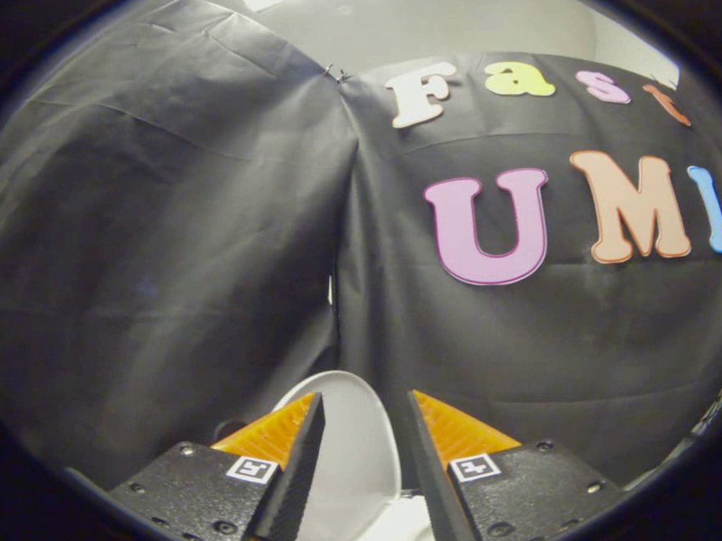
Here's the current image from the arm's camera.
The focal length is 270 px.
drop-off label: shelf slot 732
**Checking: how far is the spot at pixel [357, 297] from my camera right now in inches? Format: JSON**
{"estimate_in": 25.1}

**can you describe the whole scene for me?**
a wide, fisheye-style view looks past two black and orange gripper jaws toward hanging black cloth. colorful cutout letters are stuck on the right side of the cloth, and a smooth whitish rounded object stands upright near the jaws.

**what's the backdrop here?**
black cloth sheets with creases

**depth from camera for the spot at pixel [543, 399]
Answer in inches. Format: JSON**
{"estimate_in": 15.8}

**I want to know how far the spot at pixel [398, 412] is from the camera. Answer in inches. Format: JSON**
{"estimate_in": 21.4}

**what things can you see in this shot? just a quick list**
gripper jaws, black cloth, colorful cutout letters, a pale rounded object

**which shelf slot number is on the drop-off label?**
the label says shelf slot 732.

